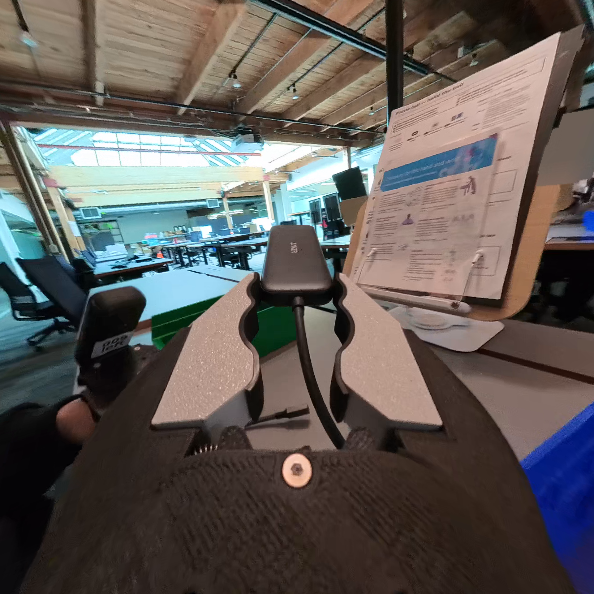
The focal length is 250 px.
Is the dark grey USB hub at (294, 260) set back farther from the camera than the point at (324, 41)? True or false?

false

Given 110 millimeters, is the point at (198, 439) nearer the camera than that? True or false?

true

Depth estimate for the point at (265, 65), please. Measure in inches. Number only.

160.2

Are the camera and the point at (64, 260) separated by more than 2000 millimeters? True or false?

true

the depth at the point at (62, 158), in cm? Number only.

496.0

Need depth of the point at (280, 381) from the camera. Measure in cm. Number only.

43.4

